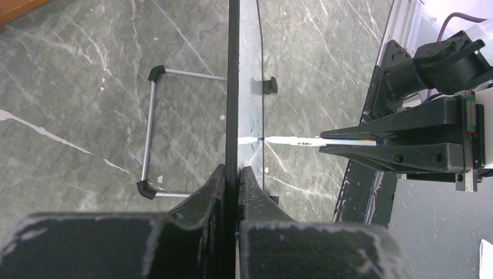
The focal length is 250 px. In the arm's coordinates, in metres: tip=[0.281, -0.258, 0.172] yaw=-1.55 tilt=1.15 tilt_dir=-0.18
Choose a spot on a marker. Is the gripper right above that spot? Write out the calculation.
Marker: pixel (291, 140)
Where the gripper would land: (183, 183)
Gap right in the image ≈ 0.102 m
Gap up in the image ≈ 0.048 m
Image right, in the arm's axes = (cos(yaw), sin(yaw)) = (cos(-1.55), sin(-1.55)) = (0.021, -1.000)
Image up, in the arm's axes = (-sin(yaw), cos(yaw)) = (1.000, 0.021)
Move = gap right × image right + gap up × image up = 0.102 × (0.021, -1.000) + 0.048 × (1.000, 0.021) = (0.050, -0.101) m
Goal = tip + move = (0.281, -0.258) + (0.050, -0.101) = (0.331, -0.359) m
Distance to move = √(0.050² + (-0.101)²) = 0.113 m
Lined up (within 0.02 m)? 0.113 ≥ 0.02, so no
